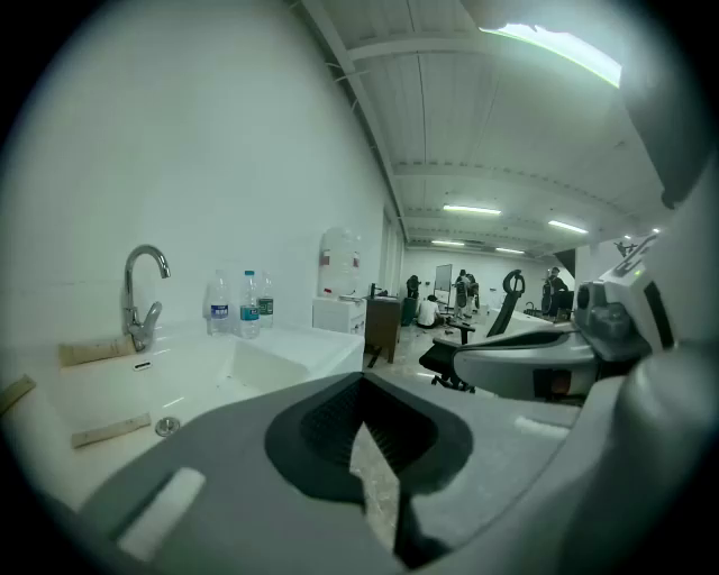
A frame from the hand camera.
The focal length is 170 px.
does the camera sit more than 1000 mm from the surface at (283,212)

nope

Of the surface at (284,224) and the surface at (343,136), which one is farther from the camera?

the surface at (343,136)

please estimate depth for the surface at (322,313)
A rough figure will do.

1096 mm

Need the farther of the surface at (316,366) and the surface at (415,235) from the camera.

the surface at (415,235)

Checking: how far is the surface at (444,167) from my camera right now? A rough figure will do.

2252 mm

what is distance between the surface at (322,313) and the surface at (444,167)
A rough figure will do.

2900 mm

Please give distance of the surface at (283,212) from the surface at (284,224). A rough figure will do.

59 mm

